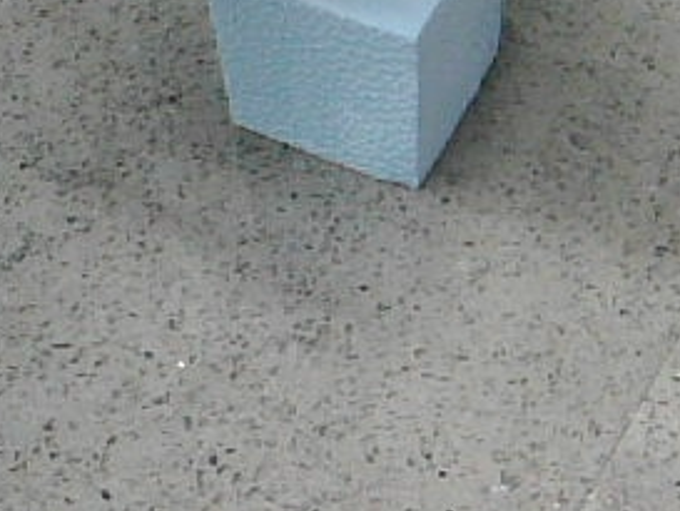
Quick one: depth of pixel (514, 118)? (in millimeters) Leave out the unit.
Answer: 370
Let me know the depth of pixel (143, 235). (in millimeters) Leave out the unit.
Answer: 349
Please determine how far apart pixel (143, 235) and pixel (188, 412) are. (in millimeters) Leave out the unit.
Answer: 58
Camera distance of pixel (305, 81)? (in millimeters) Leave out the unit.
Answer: 339
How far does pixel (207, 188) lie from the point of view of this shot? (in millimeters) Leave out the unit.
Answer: 358
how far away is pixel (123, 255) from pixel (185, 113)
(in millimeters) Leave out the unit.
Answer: 53
